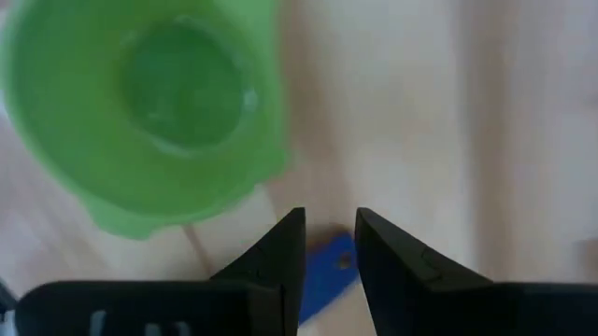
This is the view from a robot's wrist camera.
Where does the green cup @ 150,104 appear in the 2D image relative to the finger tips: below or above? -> In the 2D image, the green cup @ 150,104 is above the finger tips.
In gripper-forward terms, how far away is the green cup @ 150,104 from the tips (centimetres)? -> 1.9 centimeters forward.
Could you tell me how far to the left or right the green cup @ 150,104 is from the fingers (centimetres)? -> Looks like 6.8 centimeters to the left.
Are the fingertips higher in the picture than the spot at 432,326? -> Yes.
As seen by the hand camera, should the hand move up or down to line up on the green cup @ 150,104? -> The gripper should go up.
